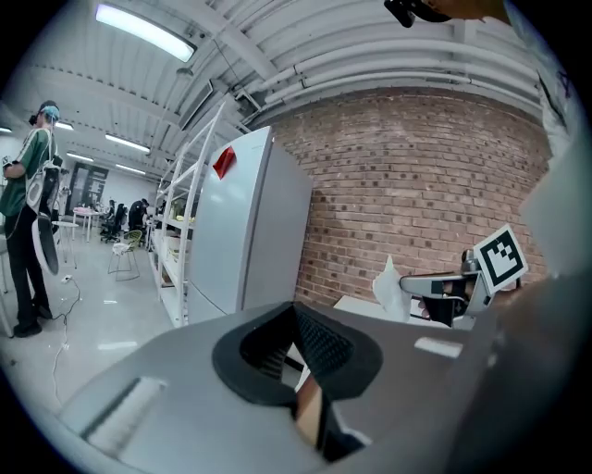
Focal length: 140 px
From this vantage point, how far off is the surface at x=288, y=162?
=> approximately 69.1 cm
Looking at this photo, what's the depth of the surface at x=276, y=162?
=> approximately 60.8 cm
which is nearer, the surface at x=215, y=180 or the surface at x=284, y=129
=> the surface at x=215, y=180
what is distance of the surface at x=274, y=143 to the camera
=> approximately 58.1 cm
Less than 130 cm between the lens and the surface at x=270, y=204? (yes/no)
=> yes
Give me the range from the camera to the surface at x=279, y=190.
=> approximately 66.7 cm
